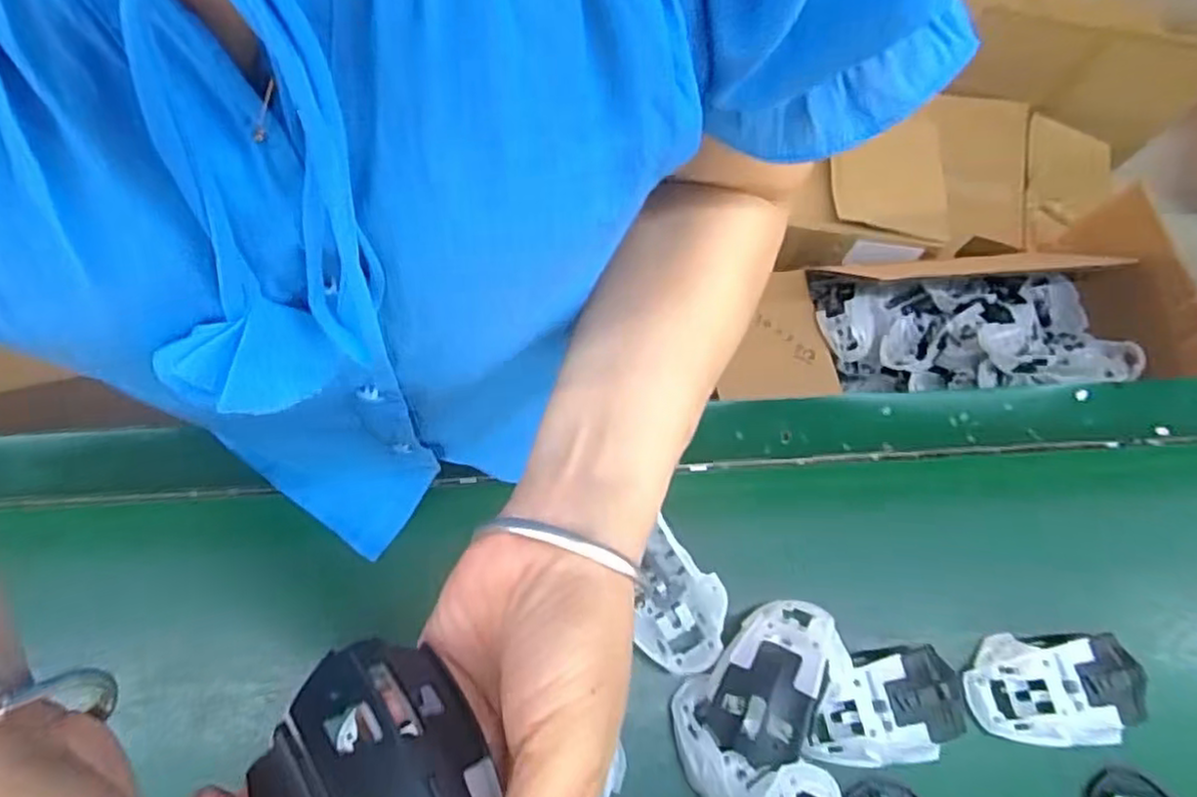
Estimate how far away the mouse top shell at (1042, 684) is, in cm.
44.5
